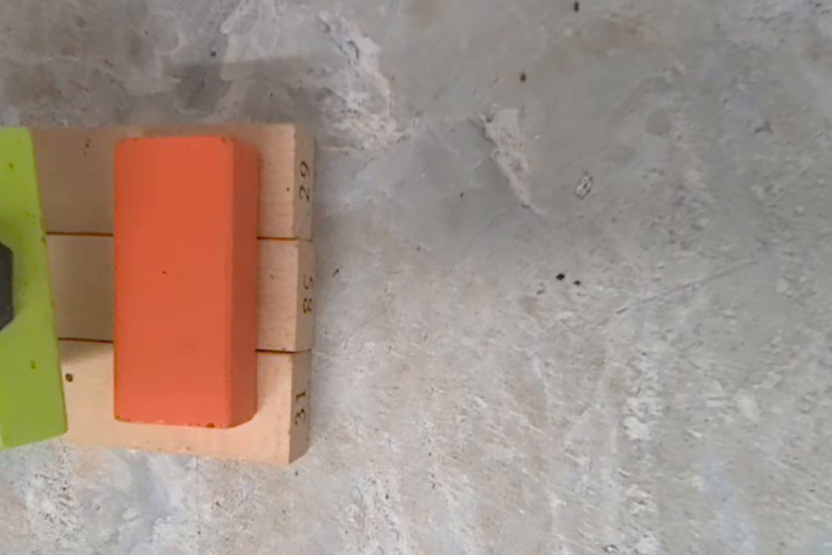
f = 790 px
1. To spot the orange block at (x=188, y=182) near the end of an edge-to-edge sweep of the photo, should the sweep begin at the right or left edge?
Right
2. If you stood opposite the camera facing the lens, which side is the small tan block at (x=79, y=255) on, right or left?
Right
